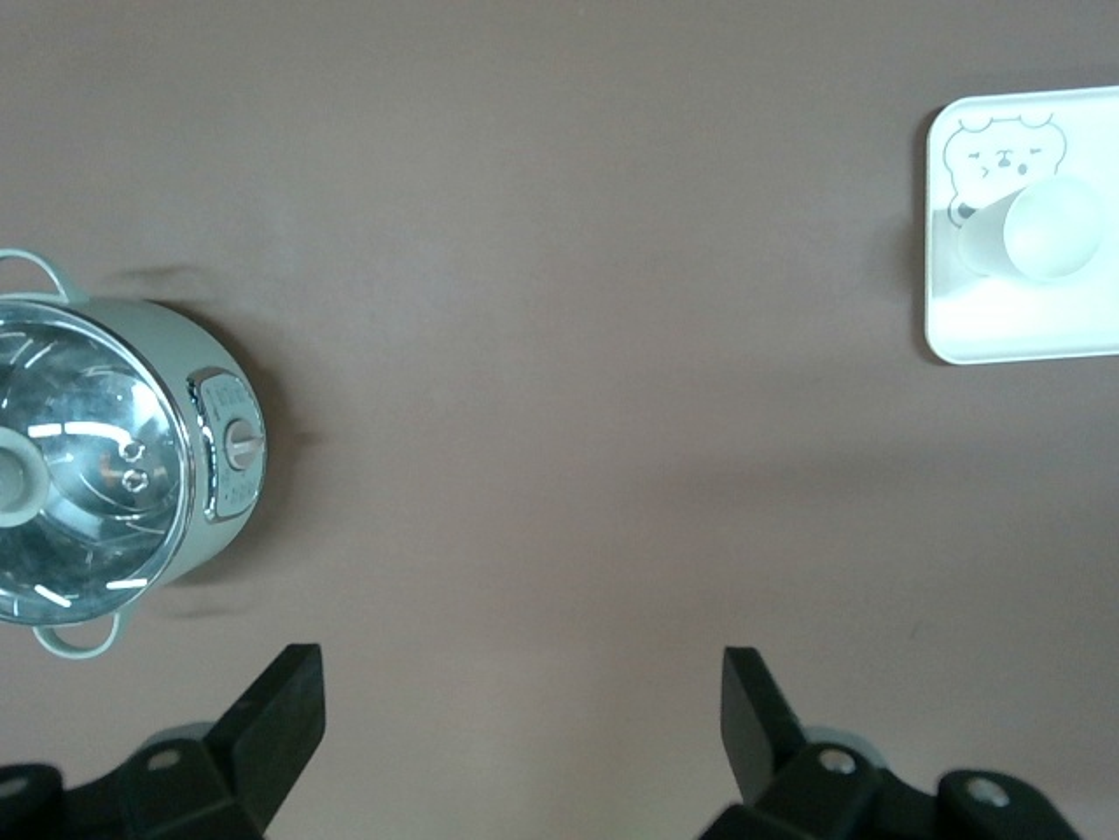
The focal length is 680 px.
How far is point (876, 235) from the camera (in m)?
0.584
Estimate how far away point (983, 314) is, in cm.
58.6
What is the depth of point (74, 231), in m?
0.595
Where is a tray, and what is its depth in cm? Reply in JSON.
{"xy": [1016, 333], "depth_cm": 58.7}
